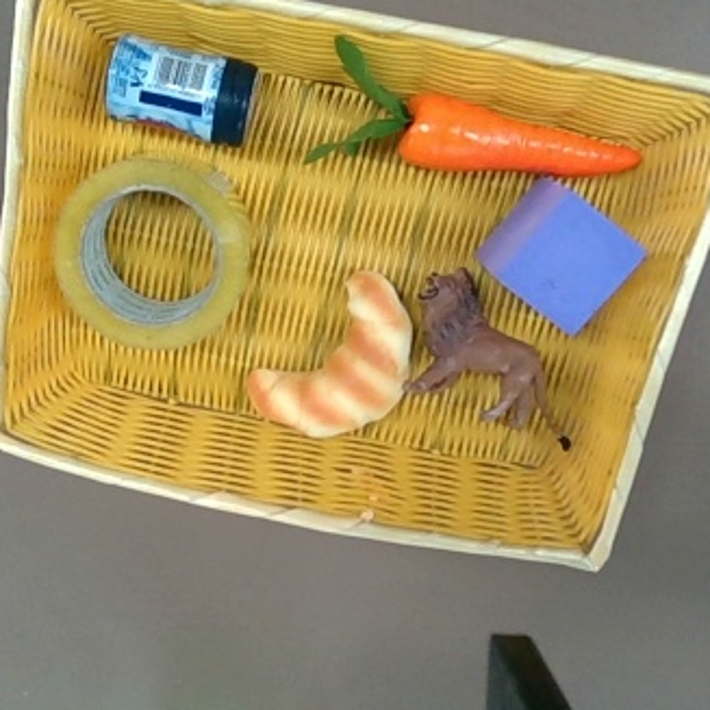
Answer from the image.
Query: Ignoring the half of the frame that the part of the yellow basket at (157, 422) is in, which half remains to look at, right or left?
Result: Right
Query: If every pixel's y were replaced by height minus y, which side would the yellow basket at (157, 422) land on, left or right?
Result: Left
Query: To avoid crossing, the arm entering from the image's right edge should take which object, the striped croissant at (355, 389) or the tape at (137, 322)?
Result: The striped croissant
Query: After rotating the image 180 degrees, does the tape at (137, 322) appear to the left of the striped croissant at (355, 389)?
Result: No
